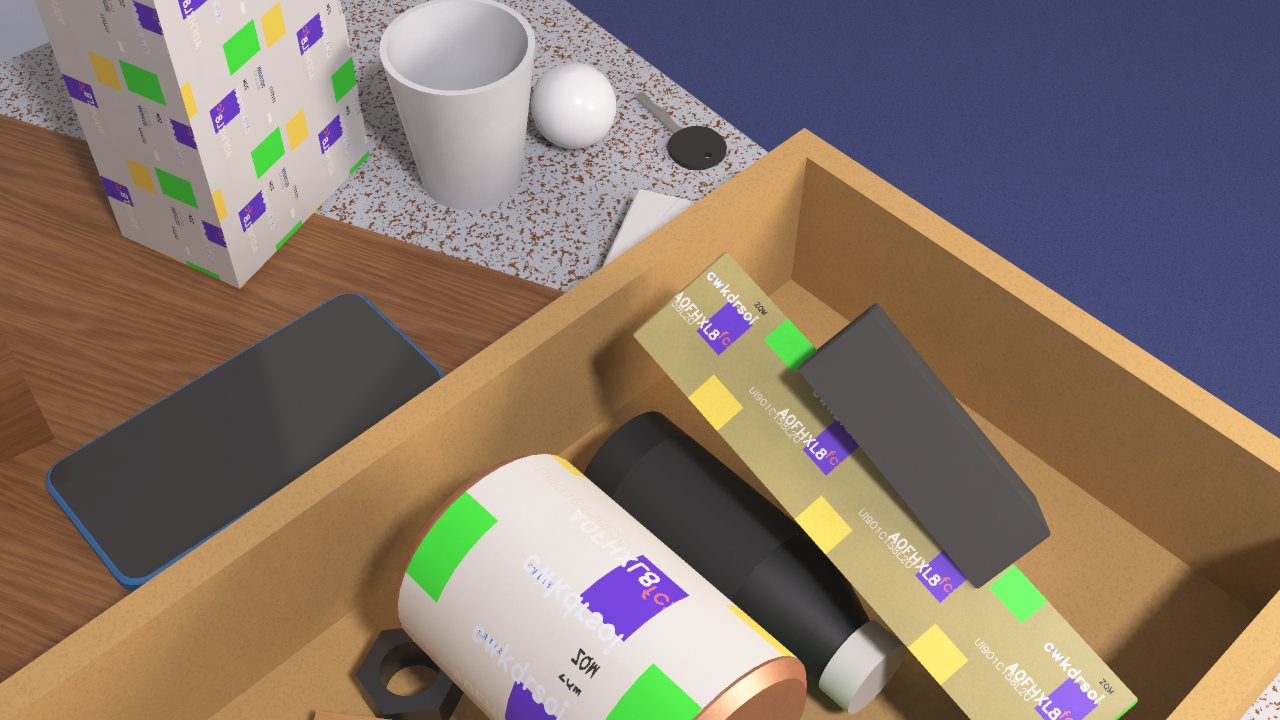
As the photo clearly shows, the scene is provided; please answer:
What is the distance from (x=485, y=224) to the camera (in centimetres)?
67.0

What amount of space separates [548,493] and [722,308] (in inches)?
3.67

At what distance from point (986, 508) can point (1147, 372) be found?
10.4 cm

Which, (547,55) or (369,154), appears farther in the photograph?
(547,55)

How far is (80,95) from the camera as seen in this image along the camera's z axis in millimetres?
595

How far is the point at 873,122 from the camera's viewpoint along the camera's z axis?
5.884 ft

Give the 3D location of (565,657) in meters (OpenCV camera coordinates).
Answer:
(-0.021, 0.082, 0.410)

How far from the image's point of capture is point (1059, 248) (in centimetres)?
166.1

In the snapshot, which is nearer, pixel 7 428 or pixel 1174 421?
pixel 1174 421

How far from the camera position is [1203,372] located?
1549mm

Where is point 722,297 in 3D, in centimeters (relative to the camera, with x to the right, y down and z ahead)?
(2.7, -2.1, 49.3)

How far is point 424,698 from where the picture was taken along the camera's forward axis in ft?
1.638

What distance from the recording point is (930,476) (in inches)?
18.13

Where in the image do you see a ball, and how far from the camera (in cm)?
(573, 105), 67.3 cm

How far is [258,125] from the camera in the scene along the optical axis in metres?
0.609

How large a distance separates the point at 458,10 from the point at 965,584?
0.347 metres

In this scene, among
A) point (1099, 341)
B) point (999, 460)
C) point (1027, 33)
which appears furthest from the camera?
point (1027, 33)

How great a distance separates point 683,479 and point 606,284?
0.079 metres

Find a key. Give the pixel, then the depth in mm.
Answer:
[688, 140], 703 mm
